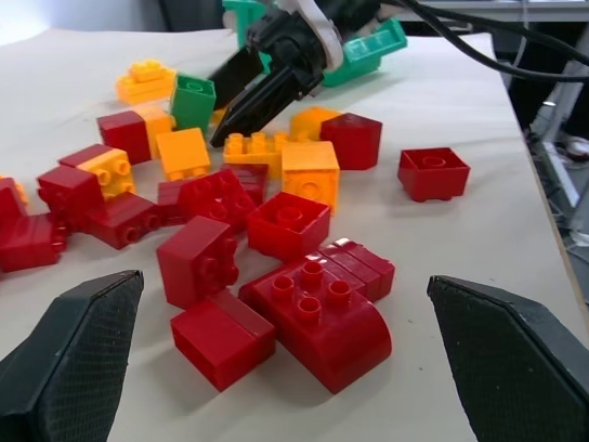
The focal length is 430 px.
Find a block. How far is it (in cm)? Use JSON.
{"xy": [193, 101], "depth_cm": 31.6}
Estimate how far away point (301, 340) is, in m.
0.161
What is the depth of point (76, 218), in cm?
24.4
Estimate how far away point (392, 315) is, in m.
0.190
